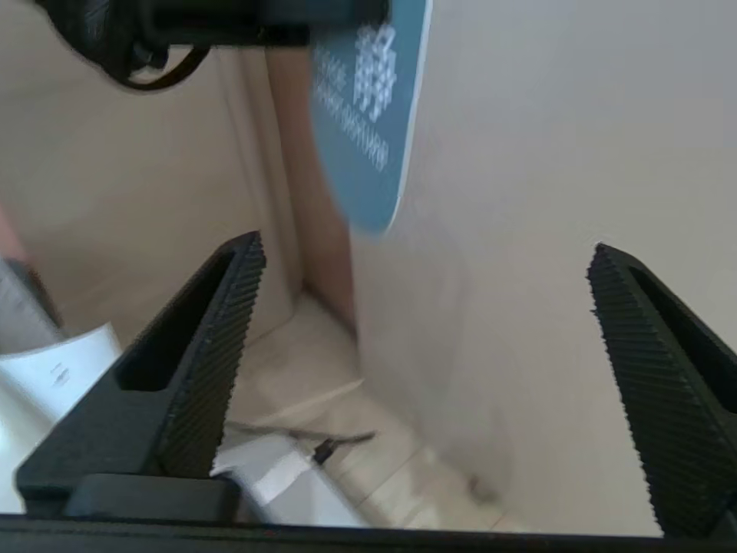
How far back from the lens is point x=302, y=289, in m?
1.246 metres
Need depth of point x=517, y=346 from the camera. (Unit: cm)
61.5 centimetres
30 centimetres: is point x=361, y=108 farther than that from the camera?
no
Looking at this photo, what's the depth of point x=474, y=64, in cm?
43.7 centimetres
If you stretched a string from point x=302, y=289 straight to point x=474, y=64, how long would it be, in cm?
87.8 centimetres
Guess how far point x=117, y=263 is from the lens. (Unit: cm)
84.6 centimetres
